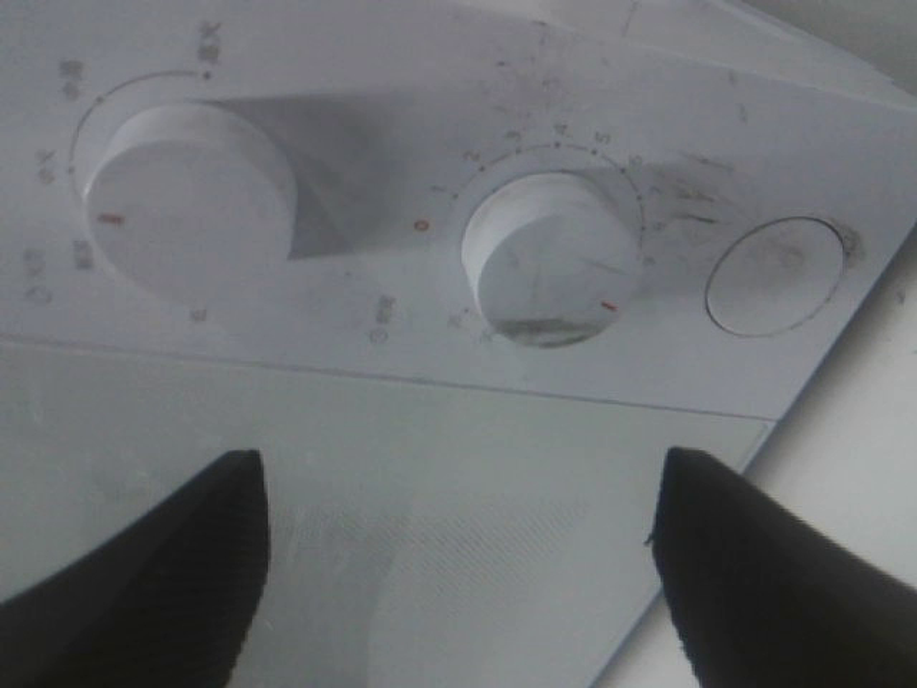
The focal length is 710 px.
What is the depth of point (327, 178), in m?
0.149
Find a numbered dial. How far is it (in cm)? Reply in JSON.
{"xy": [552, 258], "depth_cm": 14.8}
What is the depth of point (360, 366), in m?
0.180
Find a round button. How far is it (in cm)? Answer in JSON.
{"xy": [774, 275], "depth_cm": 18.1}
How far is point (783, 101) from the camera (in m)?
0.154
